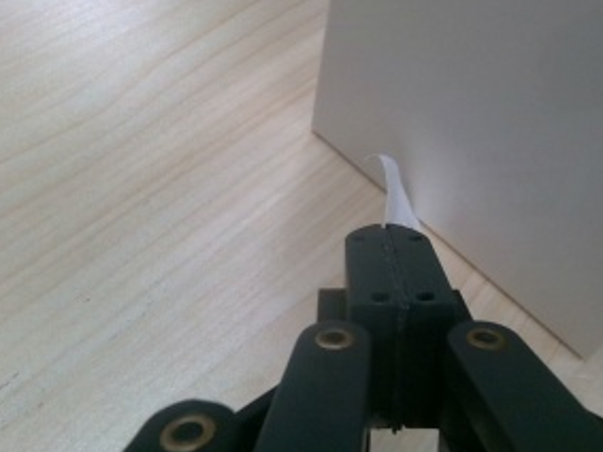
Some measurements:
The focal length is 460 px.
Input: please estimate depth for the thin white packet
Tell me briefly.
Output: About 16 centimetres from the camera.
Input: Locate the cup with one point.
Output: This photo doesn't show any cup.
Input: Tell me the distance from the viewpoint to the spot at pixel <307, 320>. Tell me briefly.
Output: Around 14 centimetres.
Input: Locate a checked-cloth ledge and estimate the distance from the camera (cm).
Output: This image doesn't seem to have a checked-cloth ledge in it.
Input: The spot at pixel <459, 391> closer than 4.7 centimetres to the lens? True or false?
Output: false
